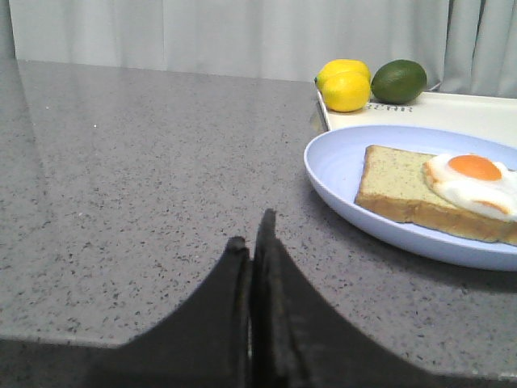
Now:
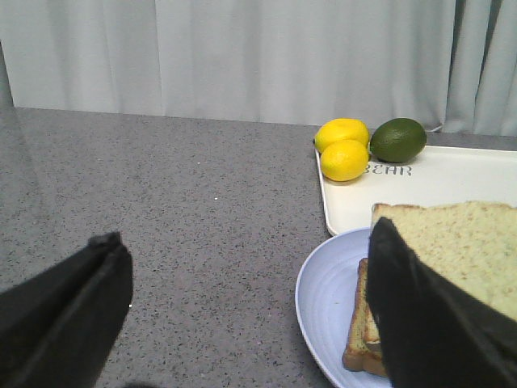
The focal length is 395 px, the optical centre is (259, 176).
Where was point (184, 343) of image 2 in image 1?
[188, 200]
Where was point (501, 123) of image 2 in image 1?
[498, 82]
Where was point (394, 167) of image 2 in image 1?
[395, 107]
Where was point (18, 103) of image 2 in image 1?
[21, 56]
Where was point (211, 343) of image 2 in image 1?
[215, 201]
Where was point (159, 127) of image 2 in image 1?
[161, 77]
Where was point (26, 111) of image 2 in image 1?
[28, 63]
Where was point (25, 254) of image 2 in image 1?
[24, 143]
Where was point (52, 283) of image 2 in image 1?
on the gripper
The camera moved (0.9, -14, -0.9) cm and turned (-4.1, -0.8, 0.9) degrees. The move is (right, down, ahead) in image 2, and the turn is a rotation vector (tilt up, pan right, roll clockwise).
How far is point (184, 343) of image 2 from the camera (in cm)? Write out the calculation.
Same point in image 1: (188, 200)
Lens distortion: small
Corrected for the turn = (188, 200) rotated by (4.1, 0.8, -0.9) degrees = (194, 173)
Disparity in y = 173 - 343 = -170 px
Pixels from centre = 173 - 176 = -3 px
Depth = (focal length · move down - pixels from centre · move ahead) / disparity = (395 · (-14) - (-3) · (-0.9)) / (-170) = (-5530 - 2.7) / (-170) = -5532.7 / (-170) = 32.5 cm
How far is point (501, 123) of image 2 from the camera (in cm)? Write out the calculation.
Same point in image 1: (498, 82)
Lens distortion: small
Corrected for the turn = (498, 82) rotated by (4.1, 0.8, -0.9) degrees = (509, 47)
Disparity in y = 47 - 123 = -76 px
Pixels from centre = 47 - 176 = -129 px
Depth = (focal length · move down - pixels from centre · move ahead) / disparity = (395 · (-14) - (-129) · (-0.9)) / (-76) = (-5530 - 116.1) / (-76) = -5646.1 / (-76) = 74.3 cm
